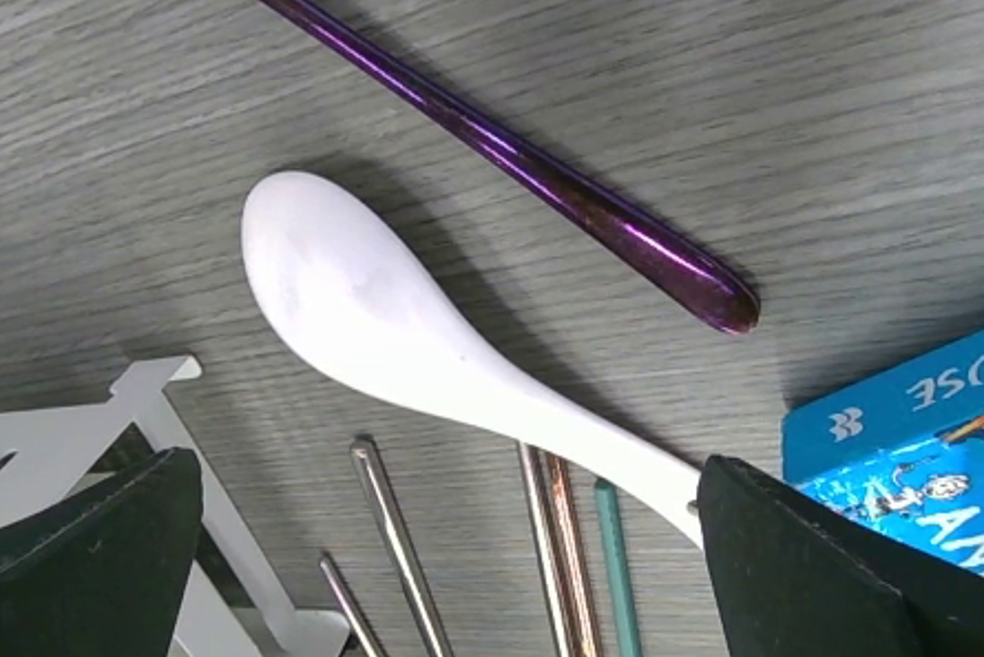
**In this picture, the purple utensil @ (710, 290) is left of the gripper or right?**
Right, that's it.

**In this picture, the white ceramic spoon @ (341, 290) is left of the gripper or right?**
Left, that's it.

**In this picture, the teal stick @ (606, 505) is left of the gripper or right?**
Right, that's it.

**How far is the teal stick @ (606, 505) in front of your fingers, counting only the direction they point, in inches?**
Around 0.9 in forward.

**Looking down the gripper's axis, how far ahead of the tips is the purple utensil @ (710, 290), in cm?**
3.1 cm ahead.

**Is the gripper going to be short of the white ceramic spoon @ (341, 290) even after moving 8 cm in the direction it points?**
nope

